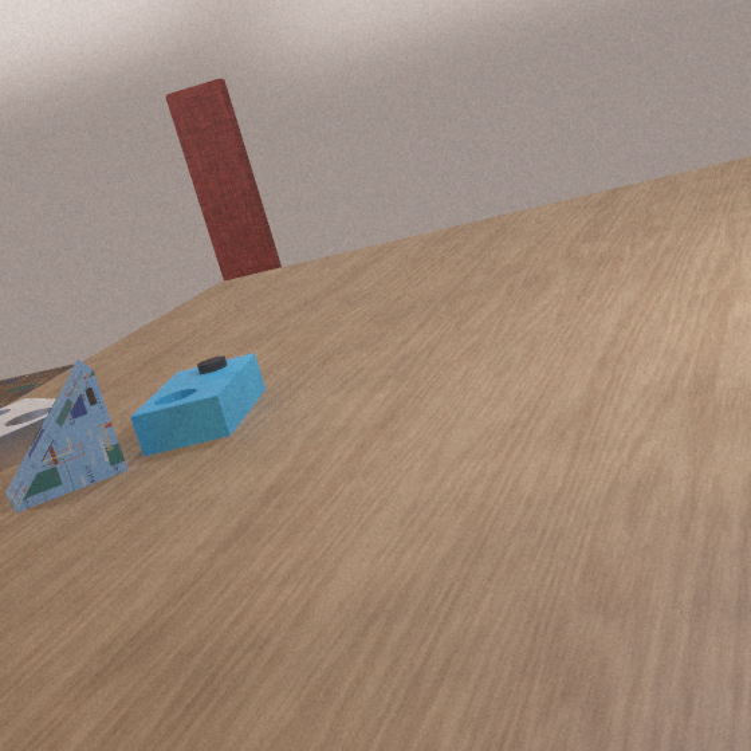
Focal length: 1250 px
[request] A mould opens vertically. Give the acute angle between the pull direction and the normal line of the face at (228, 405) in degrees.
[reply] 89
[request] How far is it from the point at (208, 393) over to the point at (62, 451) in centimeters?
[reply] 9.8
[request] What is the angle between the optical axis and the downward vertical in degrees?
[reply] 77
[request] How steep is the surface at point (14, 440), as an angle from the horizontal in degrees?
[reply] 89
